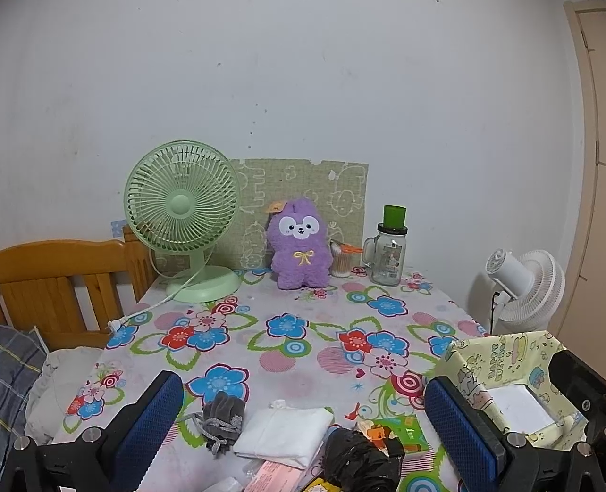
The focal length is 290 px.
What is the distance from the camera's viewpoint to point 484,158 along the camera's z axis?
0.771 m

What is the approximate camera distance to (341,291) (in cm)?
63.6

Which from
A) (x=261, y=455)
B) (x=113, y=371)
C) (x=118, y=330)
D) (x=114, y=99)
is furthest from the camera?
(x=114, y=99)

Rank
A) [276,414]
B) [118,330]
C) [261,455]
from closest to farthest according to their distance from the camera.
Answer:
1. [261,455]
2. [276,414]
3. [118,330]

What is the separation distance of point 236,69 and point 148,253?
519 mm

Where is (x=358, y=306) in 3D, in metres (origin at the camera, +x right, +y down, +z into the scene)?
(0.114, 0.121, 0.572)

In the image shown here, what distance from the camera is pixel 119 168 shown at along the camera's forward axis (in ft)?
2.084

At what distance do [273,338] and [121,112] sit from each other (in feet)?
2.232

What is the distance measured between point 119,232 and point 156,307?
29.2cm

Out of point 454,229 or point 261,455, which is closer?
point 261,455

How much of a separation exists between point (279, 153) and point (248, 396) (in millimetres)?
563

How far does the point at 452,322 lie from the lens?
0.514 meters

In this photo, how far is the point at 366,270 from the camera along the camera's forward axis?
77.1 cm

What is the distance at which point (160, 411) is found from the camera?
8.0 centimetres

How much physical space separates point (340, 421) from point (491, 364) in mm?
207

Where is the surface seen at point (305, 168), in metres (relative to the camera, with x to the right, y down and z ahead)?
(0.005, -0.197, 0.723)

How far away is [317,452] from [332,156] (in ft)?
2.156

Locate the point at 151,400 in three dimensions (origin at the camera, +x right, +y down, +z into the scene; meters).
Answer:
(-0.051, 0.049, 0.077)

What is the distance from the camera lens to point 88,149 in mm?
600

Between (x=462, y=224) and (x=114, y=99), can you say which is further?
(x=462, y=224)

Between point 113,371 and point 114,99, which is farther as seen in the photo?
point 114,99

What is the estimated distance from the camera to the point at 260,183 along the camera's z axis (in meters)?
0.716

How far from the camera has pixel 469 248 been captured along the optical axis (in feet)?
2.797
